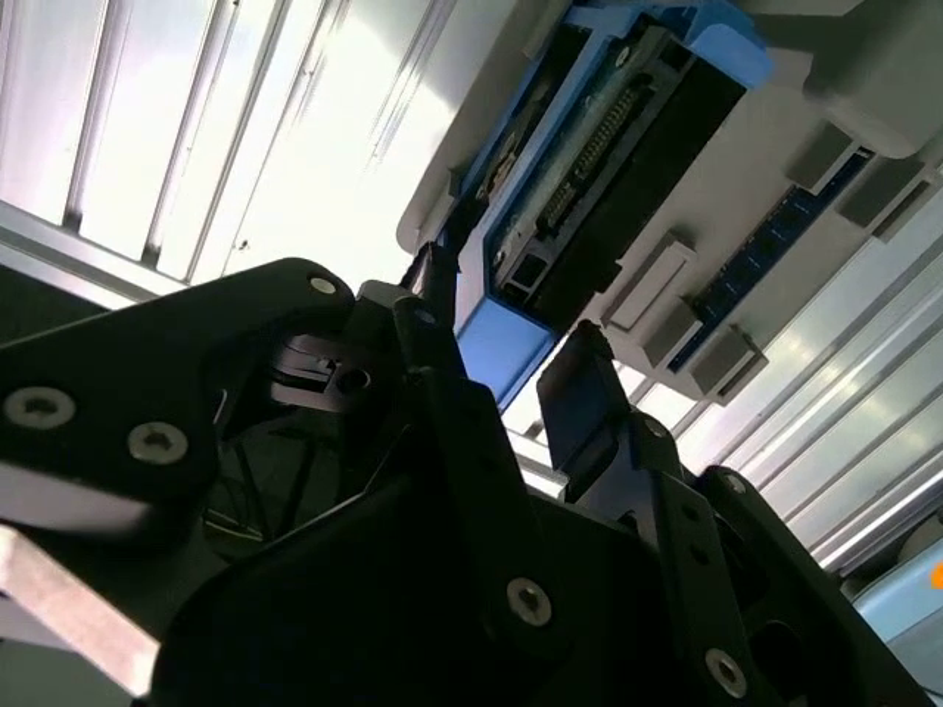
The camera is 0.289 m above the work surface.
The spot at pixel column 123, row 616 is 0.255 m above the work surface.
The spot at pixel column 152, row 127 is 0.000 m above the work surface.
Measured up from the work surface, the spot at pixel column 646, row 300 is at 0.015 m.
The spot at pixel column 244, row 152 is 0.000 m above the work surface.
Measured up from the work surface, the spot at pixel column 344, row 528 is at 0.239 m.
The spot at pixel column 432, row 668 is 0.254 m above the work surface.
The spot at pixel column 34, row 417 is 0.242 m above the work surface.
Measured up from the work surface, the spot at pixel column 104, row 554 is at 0.249 m.
